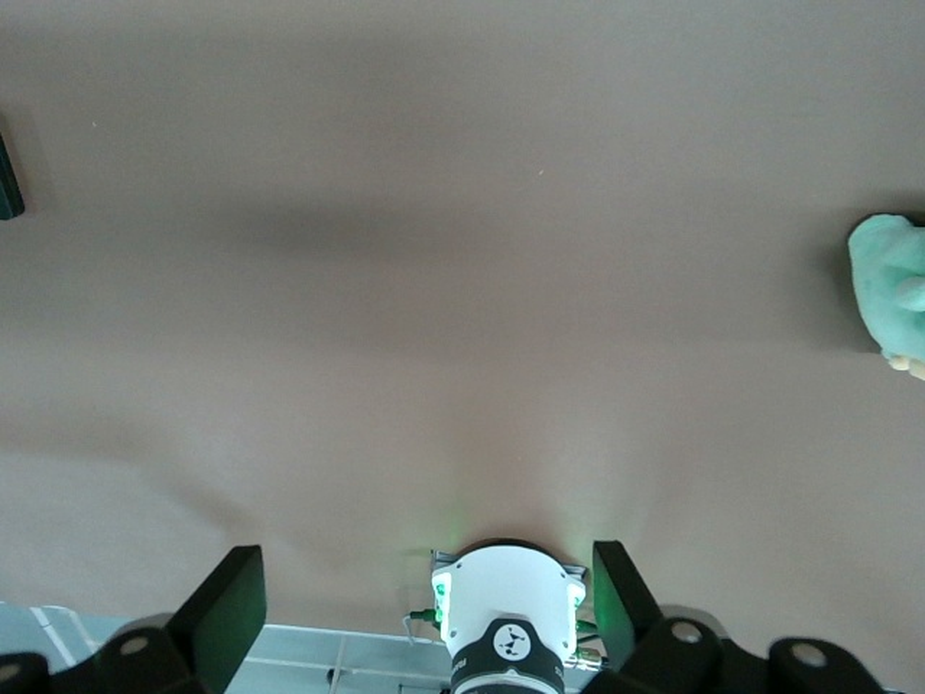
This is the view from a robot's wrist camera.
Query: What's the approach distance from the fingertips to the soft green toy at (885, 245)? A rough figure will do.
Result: ~0.24 metres.
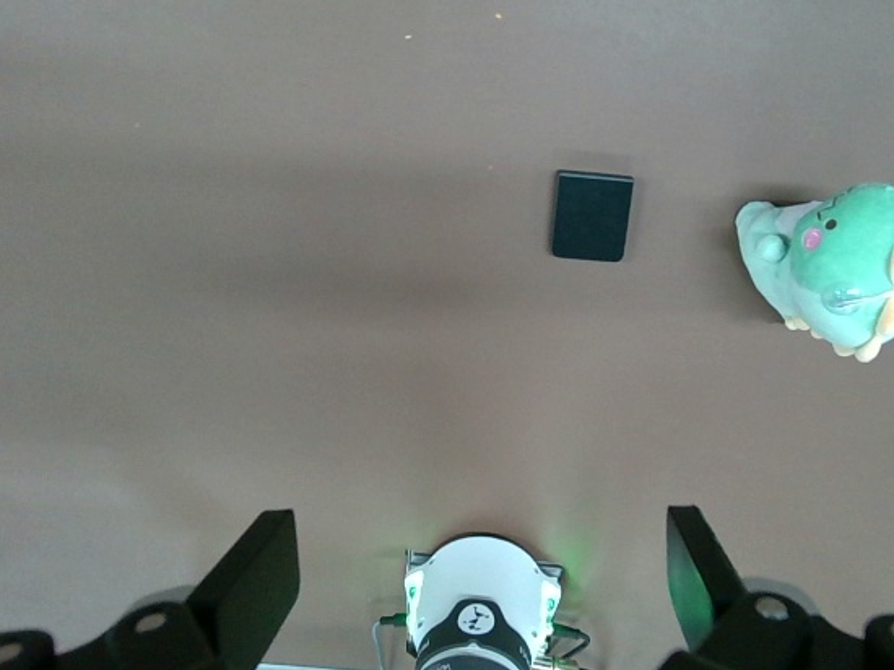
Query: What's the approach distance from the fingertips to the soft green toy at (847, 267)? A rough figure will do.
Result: ~0.29 metres.
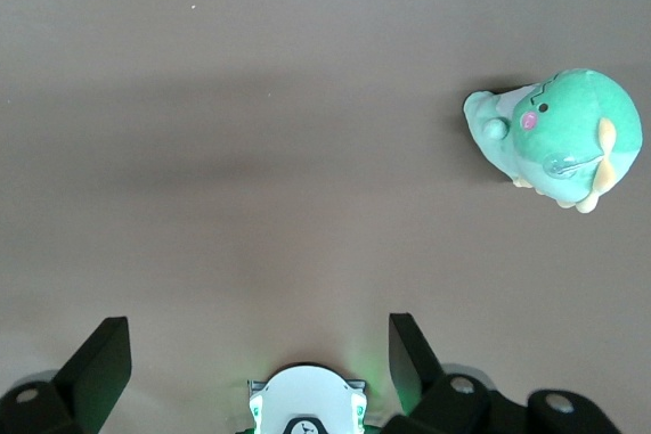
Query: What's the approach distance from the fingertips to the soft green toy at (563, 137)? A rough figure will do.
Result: ~0.23 metres.
